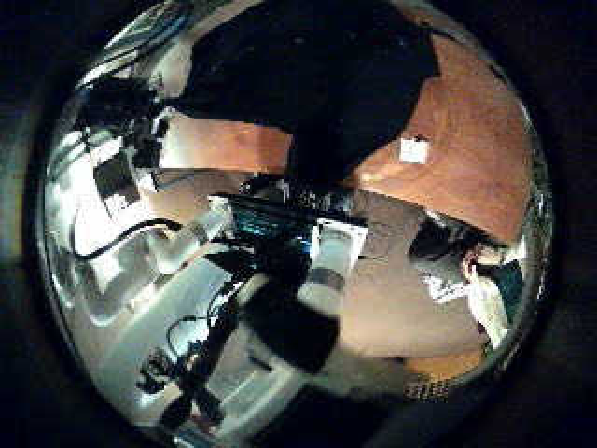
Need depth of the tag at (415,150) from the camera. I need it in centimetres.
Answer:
16.8 cm
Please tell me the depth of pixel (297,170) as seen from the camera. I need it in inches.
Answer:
10.7 in
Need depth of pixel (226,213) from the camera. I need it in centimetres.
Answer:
52.1 cm
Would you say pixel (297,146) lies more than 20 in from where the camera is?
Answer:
no
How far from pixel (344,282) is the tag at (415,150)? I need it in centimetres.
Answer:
28.4 cm
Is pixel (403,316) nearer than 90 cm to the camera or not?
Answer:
no
